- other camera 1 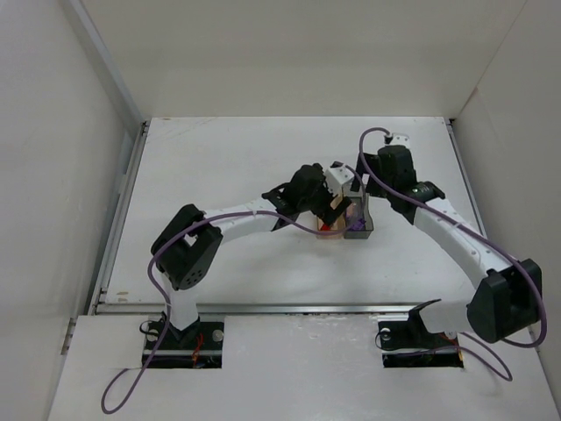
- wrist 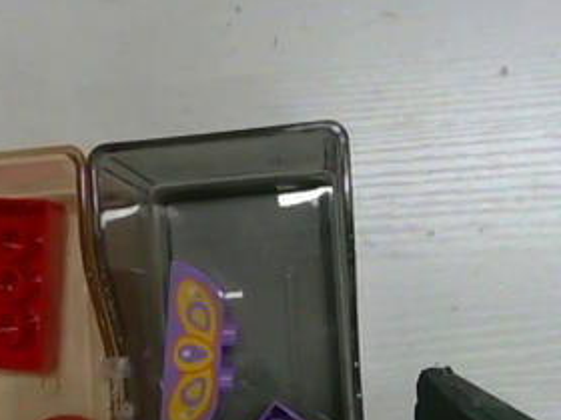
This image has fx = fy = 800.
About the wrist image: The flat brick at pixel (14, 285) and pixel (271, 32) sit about 136 mm from each other.
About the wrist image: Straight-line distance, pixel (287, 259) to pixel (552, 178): 99 mm.
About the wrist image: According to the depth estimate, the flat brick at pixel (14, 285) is 285 mm from the camera.
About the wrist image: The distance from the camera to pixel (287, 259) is 300 mm.
